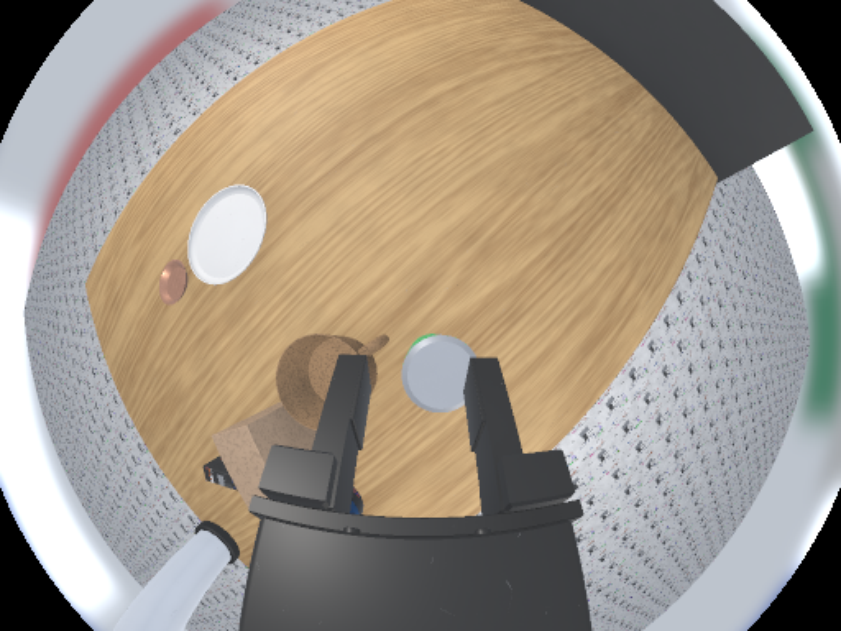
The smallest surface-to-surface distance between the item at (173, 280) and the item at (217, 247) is 1.1 centimeters.
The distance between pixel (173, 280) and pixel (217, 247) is 10.3 centimeters.
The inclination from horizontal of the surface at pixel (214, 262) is 0°.
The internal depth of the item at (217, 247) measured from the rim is 0.9 centimeters.
